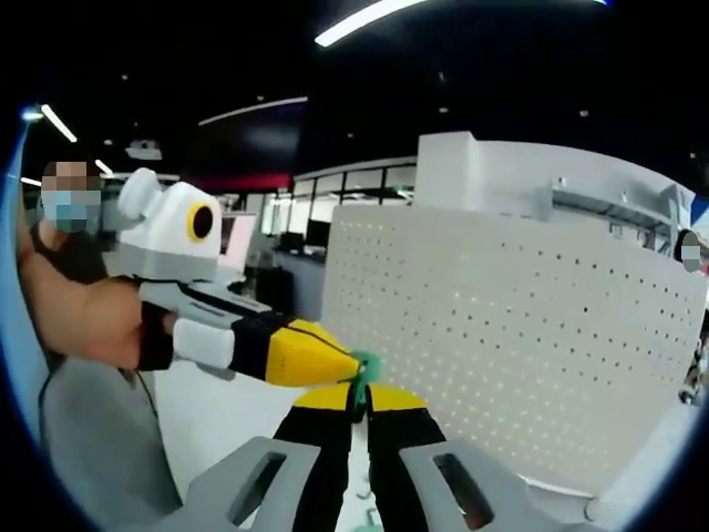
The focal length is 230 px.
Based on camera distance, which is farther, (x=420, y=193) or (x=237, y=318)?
(x=420, y=193)

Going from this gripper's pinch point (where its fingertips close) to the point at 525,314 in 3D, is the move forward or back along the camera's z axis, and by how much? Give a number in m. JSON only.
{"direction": "forward", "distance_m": 0.104}

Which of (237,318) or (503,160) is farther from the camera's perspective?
(503,160)

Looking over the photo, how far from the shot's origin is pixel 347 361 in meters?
0.116

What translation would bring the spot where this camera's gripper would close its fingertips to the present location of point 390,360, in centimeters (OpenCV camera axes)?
(4.4, 9.4, 25.6)

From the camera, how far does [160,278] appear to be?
0.102 metres

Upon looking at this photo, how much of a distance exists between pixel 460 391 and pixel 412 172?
3644 millimetres

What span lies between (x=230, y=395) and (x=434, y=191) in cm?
276.9

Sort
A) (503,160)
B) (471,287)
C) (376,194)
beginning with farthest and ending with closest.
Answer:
1. (376,194)
2. (503,160)
3. (471,287)

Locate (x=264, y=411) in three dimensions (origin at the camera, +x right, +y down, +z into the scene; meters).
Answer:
(-0.166, 0.242, 0.337)

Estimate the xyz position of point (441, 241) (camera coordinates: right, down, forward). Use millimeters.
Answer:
(117, -47, 316)

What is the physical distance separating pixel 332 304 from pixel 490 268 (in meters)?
0.325

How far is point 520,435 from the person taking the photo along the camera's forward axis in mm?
213

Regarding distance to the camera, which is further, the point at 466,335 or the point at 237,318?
the point at 466,335

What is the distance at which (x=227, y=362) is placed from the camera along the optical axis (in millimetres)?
96

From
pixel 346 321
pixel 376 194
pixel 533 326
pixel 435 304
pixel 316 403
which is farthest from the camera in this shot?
pixel 376 194

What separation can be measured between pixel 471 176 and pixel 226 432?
9.470 ft

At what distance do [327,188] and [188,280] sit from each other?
16.547 ft

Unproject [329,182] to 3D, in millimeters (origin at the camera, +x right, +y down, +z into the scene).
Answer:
(-624, -1965, 4732)

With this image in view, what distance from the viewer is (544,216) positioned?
6.097ft

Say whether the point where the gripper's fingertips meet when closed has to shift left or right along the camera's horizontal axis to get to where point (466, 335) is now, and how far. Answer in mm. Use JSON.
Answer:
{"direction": "right", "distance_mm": 138}

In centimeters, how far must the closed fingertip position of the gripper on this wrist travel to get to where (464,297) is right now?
21.3

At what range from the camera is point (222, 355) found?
0.093 m

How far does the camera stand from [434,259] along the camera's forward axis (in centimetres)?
32.6

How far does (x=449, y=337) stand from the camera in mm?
308

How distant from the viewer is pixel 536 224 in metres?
0.218

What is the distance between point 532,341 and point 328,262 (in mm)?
408
